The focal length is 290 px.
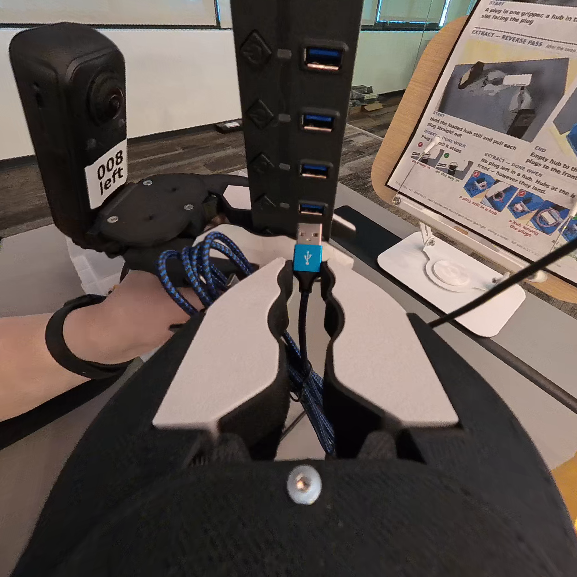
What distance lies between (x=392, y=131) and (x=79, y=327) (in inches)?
17.70

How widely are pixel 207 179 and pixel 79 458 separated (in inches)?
7.34

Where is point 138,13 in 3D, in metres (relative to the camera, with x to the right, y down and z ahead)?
(-1.054, -1.983, 2.140)

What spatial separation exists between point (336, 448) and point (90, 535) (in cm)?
16.3

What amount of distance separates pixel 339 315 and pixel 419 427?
0.132 feet

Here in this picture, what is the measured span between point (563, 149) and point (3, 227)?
2.340 meters

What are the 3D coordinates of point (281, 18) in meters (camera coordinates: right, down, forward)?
(-0.002, -0.093, 0.099)

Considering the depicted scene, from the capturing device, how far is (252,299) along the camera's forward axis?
103 mm

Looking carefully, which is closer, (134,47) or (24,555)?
(24,555)

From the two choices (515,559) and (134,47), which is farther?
(134,47)

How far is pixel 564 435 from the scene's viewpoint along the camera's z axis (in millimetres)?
332

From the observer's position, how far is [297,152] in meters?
0.134

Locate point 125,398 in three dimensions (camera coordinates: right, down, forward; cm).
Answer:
(-3.7, 2.6, 7.3)

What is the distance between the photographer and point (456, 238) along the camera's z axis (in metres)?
0.368

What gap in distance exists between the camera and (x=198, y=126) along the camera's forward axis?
283.6 cm

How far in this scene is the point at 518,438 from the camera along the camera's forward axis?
0.058 m

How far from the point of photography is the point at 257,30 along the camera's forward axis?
0.103 m

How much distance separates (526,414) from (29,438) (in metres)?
0.560

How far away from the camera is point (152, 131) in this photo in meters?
2.584

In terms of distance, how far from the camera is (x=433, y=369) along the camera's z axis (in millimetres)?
74
